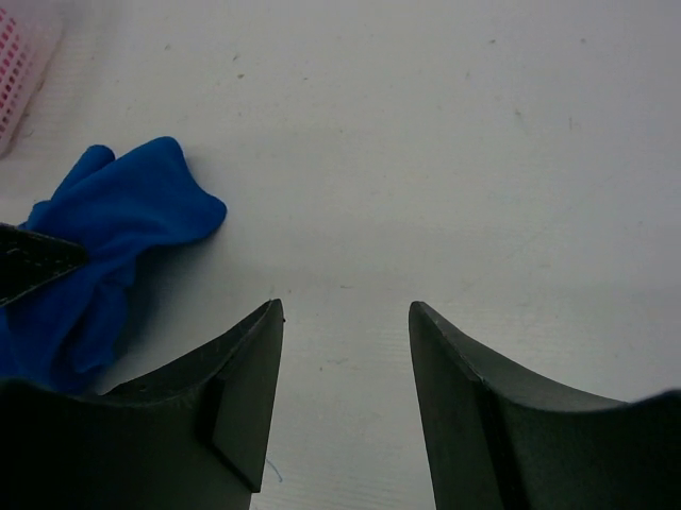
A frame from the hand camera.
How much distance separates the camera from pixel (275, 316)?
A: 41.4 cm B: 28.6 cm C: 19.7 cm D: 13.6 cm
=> D
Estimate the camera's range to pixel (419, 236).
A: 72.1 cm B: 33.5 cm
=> B
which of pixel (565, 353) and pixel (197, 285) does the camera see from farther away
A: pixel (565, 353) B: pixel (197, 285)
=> B
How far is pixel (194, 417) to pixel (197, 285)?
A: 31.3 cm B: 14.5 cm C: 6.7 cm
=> A
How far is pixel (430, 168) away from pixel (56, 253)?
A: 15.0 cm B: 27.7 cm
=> B
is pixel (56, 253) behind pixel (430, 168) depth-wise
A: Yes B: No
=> B
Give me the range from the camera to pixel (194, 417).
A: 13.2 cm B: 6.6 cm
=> B
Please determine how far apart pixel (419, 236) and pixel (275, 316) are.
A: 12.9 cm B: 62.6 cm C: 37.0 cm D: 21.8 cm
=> D
